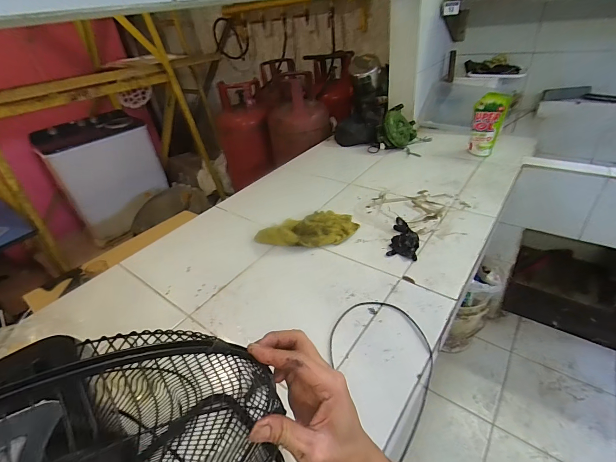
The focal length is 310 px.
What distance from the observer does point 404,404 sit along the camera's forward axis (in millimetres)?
589

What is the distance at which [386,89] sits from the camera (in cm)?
182.0

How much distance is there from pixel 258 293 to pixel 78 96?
6.127ft

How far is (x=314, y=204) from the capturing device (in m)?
1.27

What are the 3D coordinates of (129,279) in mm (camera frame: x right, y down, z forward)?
(-545, 148, 957)

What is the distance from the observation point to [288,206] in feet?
4.17

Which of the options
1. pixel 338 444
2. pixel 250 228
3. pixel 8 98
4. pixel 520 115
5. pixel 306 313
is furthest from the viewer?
pixel 520 115

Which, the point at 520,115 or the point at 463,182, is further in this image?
the point at 520,115

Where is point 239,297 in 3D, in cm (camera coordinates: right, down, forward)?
(-19.0, 18.4, 86.7)

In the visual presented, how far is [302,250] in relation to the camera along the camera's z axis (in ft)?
3.25

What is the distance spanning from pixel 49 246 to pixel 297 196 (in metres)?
1.68

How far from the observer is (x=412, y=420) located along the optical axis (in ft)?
1.90

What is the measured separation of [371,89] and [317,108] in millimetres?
363

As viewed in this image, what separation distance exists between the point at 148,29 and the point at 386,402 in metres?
2.52

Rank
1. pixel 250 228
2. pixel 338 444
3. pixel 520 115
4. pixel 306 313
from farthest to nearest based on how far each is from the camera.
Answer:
1. pixel 520 115
2. pixel 250 228
3. pixel 306 313
4. pixel 338 444

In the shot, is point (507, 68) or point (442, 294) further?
point (507, 68)

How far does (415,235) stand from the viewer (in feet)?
3.18

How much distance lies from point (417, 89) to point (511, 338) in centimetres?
148.5

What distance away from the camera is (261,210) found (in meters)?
1.28

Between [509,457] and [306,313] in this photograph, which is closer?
[306,313]

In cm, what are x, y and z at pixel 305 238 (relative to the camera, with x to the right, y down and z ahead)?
(-1.0, 2.4, 101.9)

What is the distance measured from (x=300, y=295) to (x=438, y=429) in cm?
97.6

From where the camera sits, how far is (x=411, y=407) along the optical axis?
0.59 m
